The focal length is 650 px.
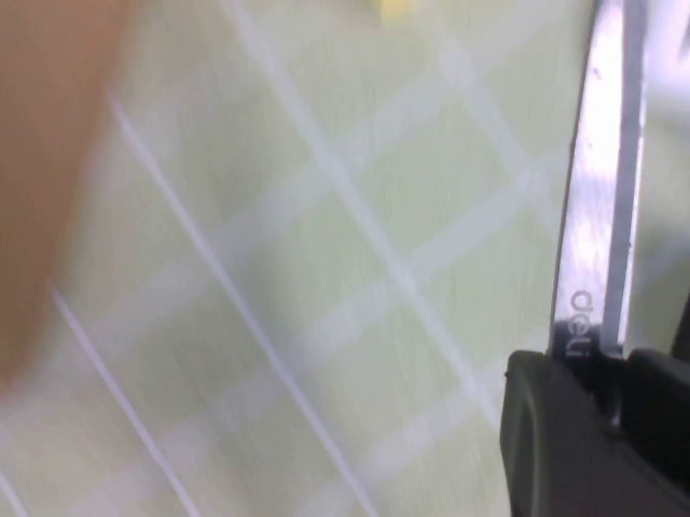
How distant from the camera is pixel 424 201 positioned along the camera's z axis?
0.208 meters

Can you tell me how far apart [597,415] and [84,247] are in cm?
18.4

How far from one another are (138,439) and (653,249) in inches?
6.97

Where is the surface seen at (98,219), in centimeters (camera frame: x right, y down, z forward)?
(-8.2, -1.6, 22.3)

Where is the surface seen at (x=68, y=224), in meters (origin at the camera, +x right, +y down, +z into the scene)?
(-0.091, -0.014, 0.220)

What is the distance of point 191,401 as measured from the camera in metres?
0.217

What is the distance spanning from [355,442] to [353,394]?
0.015 meters

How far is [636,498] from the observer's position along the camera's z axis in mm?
64

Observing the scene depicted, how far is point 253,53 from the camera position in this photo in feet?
0.697

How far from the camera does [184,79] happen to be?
0.710 feet

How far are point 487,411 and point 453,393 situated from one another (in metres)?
0.012

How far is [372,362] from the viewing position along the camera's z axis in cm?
20.9

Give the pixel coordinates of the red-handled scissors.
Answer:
(598, 206)

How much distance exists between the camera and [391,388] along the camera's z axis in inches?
8.20

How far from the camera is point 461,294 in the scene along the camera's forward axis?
8.11 inches
